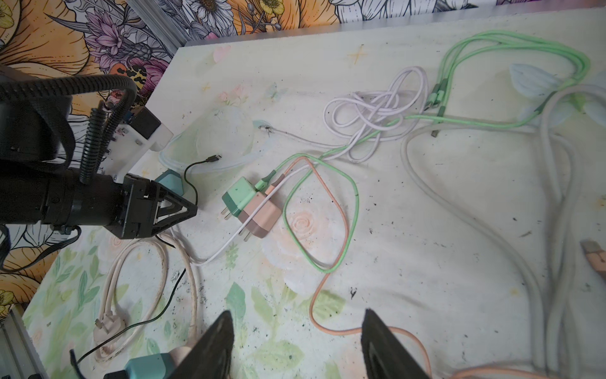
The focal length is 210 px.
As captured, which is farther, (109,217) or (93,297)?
(93,297)

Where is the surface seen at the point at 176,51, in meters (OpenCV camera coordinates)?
(-0.357, -0.413, 0.627)

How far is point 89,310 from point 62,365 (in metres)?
0.09

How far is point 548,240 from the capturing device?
0.611 ft

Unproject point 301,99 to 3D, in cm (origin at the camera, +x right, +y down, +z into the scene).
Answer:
(0.8, -15.6, 35.1)

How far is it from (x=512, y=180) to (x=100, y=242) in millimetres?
664

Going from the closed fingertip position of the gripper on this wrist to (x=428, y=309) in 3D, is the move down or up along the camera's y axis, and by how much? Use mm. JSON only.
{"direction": "down", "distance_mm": 47}

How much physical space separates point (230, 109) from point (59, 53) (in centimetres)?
39.7

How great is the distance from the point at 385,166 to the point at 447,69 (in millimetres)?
145

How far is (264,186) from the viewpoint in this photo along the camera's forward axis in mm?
310

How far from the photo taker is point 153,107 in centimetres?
53.1

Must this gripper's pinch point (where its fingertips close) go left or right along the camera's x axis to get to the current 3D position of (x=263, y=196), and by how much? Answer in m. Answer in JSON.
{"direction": "left", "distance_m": 0.044}

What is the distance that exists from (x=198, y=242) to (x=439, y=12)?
50.0 centimetres

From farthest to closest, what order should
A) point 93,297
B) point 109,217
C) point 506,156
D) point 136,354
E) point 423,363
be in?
point 93,297, point 136,354, point 109,217, point 506,156, point 423,363

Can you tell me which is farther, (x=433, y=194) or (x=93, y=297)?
(x=93, y=297)

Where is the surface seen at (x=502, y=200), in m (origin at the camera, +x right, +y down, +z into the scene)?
(0.201, 0.000, 0.208)

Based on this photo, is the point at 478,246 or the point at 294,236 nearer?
the point at 478,246

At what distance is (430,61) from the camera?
286mm

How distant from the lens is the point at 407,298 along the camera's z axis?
0.21m

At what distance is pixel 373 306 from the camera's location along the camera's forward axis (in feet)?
0.72

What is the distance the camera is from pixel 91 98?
50.9 cm

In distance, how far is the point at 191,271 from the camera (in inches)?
12.04

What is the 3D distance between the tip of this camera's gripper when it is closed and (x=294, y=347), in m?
0.17

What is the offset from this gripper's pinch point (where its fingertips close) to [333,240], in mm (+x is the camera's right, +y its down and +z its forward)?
(45, -5, 163)

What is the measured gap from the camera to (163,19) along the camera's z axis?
0.57 m

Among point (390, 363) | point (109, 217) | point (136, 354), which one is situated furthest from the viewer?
point (136, 354)

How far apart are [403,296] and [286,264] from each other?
13.4 centimetres
